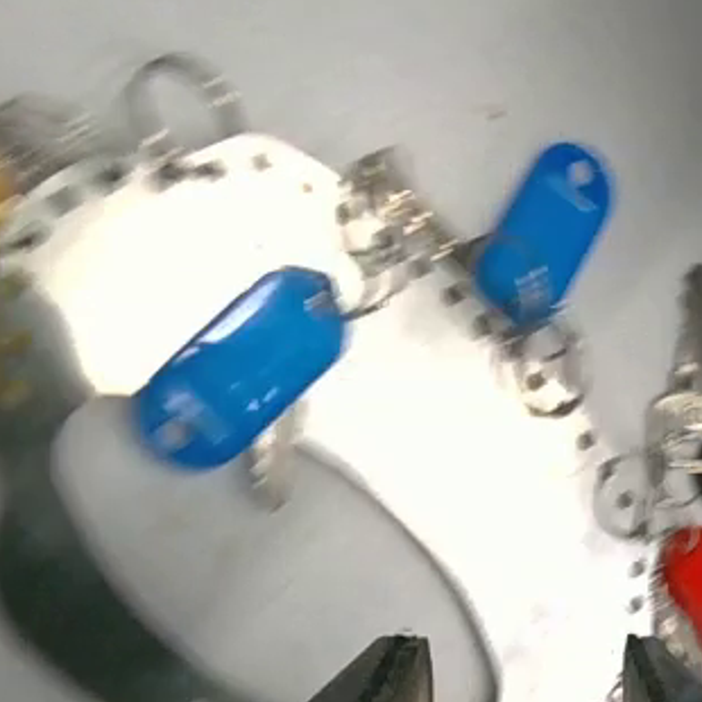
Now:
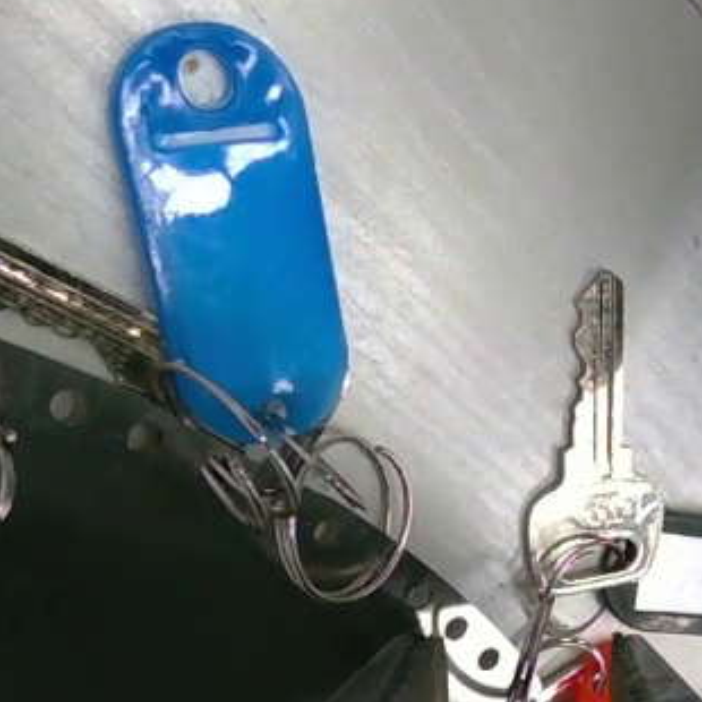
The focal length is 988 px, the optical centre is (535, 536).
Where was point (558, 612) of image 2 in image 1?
[667, 484]
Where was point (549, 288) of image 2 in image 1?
[669, 266]
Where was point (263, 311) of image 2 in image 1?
[521, 234]
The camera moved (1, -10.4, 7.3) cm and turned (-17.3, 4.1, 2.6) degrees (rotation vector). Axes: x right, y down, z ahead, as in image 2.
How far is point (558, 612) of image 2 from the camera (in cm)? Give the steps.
In image 1: (667, 484)
Lens distortion: small
Without the rotation = (667, 484) rotated by (17.3, -4.1, -2.6) degrees = (592, 167)
Parallax in y = 167 - 612 = -445 px
Pixels from centre = 167 - 536 = -369 px
Depth = (focal length * move down - pixels from centre * move ahead) / parallax = (988 * (-10.4) - (-369) * 7.3) / (-445) = (-10275.2 - (-2693.7)) / (-445) = -7581.5 / (-445) = 17.0 cm
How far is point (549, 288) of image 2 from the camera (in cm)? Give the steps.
In image 1: (669, 266)
Lens distortion: small
Without the rotation = (669, 266) rotated by (17.3, -4.1, -2.6) degrees = (590, -97)
Parallax in y = -97 - 288 = -385 px
Pixels from centre = -97 - 536 = -633 px
Depth = (focal length * move down - pixels from centre * move ahead) / parallax = (988 * (-10.4) - (-633) * 7.3) / (-385) = (-10275.2 - (-4620.9)) / (-385) = -5654.3 / (-385) = 14.7 cm
